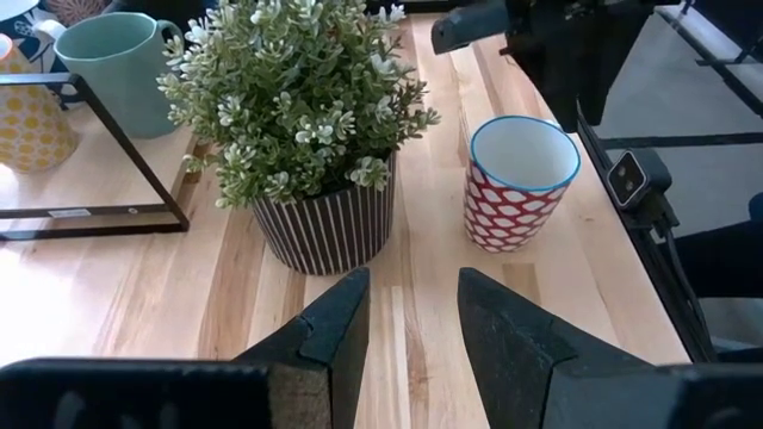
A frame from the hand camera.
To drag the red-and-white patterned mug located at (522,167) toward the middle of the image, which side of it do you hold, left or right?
Left.
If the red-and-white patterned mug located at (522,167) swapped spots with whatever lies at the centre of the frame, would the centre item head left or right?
Right.
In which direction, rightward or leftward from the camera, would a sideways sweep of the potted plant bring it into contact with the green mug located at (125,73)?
Leftward.
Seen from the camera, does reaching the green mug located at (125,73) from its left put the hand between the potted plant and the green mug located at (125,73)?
No.
